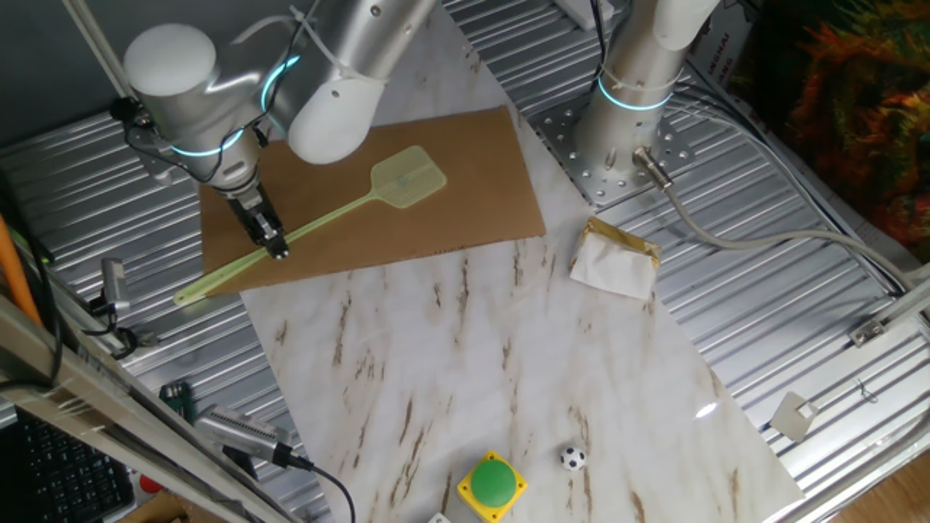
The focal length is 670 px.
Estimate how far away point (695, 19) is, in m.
0.936
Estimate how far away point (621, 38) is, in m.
1.003
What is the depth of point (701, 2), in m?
0.907
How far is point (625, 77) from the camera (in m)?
1.040
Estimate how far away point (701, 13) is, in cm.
93.2
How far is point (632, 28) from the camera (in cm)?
97.3
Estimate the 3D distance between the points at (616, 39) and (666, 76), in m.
0.096
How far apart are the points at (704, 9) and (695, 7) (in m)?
0.025
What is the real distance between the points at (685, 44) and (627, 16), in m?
0.095
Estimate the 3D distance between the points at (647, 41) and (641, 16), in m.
0.039
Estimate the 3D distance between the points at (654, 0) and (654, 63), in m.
0.119
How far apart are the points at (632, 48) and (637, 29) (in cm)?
3.2
